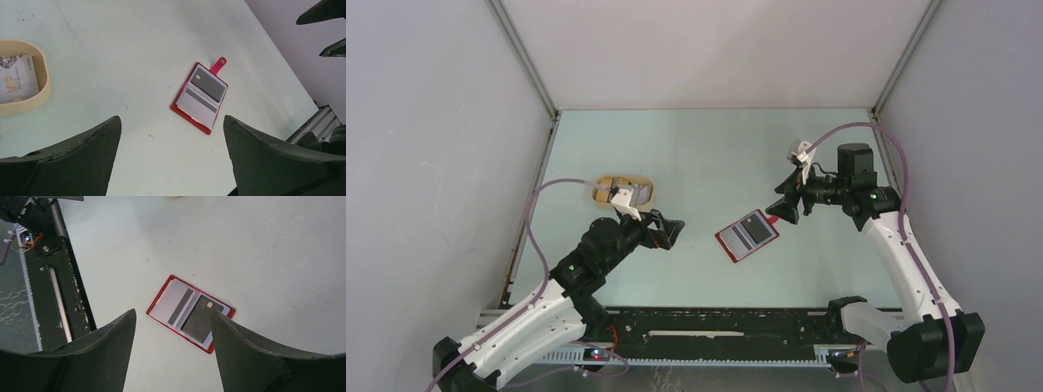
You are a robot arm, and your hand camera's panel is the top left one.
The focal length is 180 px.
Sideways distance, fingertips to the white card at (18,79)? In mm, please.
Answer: 228 mm to the left.
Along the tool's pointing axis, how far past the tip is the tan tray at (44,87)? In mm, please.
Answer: 85 mm.
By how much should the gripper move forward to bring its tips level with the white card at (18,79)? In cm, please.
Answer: 10 cm.
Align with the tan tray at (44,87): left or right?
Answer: Left.
